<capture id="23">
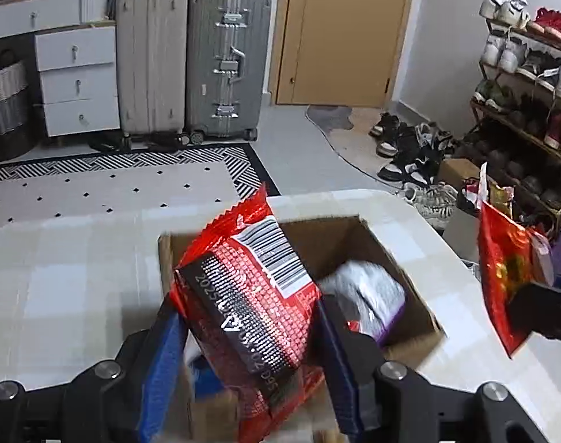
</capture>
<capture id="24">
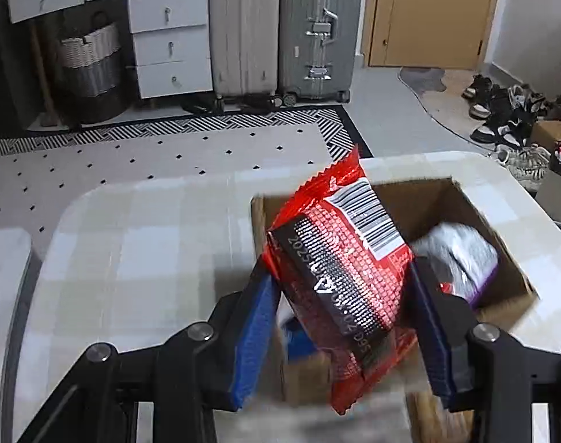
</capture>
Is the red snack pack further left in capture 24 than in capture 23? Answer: no
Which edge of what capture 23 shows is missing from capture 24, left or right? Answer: right
